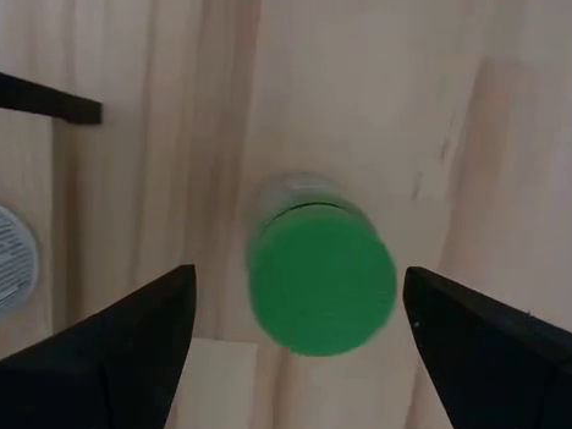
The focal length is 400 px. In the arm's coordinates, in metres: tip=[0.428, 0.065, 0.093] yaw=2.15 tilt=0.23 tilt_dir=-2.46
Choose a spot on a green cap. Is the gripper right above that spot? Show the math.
Green cap: pixel (320, 282)
Where the gripper would land: (308, 284)
Error right in the picture: about 0.004 m
Error up in the picture: about 0.000 m
Picture right, in the arm's axes = (cos(yaw), sin(yaw)) = (cos(2.15), sin(2.15)) = (-0.547, 0.837)
Picture up, in the arm's axes = (-sin(yaw), cos(yaw)) = (-0.837, -0.547)
Move = error right * picture right + error up * picture up = 0.004 * (-0.547, 0.837) + 0.000 * (-0.837, -0.547) = (-0.002, 0.003) m
Goal = tip + move = (0.428, 0.065) + (-0.002, 0.003) = (0.426, 0.068) m
Distance to move = sqrt((-0.002)^2 + 0.003^2) = 0.004 m
Lined up (within 0.02 m)? 0.004 < 0.02, so yes
